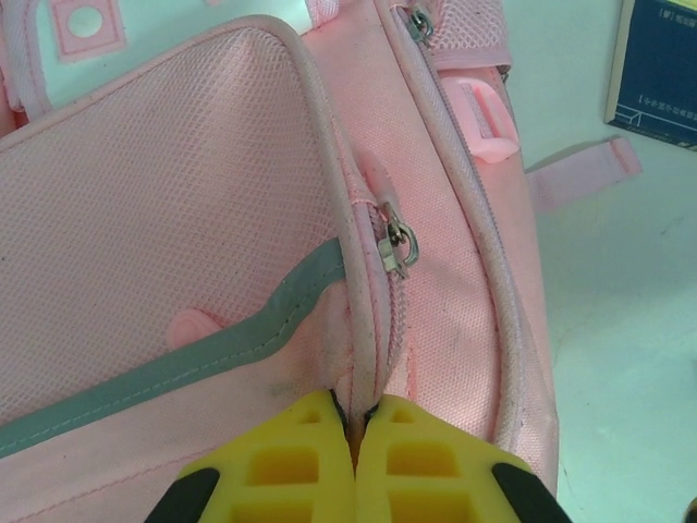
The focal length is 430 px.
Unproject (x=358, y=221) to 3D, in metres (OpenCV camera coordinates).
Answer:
(0.002, -0.009, 0.094)

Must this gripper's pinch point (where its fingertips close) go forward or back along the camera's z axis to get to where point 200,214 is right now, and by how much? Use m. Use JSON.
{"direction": "forward", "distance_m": 0.038}

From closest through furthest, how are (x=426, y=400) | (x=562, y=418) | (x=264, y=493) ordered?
(x=264, y=493), (x=426, y=400), (x=562, y=418)

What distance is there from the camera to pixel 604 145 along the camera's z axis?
0.271 metres

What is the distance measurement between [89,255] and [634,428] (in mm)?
306

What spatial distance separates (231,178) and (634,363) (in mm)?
267

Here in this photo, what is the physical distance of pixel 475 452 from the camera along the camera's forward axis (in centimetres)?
6.6

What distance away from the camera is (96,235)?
0.141m

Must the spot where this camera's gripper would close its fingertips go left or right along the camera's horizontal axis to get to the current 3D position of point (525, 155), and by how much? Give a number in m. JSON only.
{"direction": "right", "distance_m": 0.107}

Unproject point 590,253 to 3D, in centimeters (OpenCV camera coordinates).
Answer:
(15.0, -0.5, 26.4)

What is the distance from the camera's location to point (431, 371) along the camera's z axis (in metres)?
0.109

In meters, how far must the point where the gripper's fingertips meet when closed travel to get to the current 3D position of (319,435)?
0.022

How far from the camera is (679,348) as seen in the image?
26.9 centimetres

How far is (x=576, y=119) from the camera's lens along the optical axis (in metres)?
0.269

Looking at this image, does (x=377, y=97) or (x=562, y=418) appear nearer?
(x=377, y=97)

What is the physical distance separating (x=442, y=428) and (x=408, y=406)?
0.034ft

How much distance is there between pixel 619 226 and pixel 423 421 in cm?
25.3

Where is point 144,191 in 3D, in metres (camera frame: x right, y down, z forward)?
(-0.066, -0.022, 0.137)

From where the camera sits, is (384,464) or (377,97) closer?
(384,464)

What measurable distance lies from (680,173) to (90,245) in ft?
1.107

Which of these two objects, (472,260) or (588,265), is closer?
(472,260)

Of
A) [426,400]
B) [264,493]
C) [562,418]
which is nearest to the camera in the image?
[264,493]

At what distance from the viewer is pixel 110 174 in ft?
0.463

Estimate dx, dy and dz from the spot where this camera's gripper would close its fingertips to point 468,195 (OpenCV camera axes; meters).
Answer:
(0.032, -0.053, 0.025)

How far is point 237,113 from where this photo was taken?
13.0cm

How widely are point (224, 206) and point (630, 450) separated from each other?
27.9 centimetres

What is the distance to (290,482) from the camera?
71 millimetres
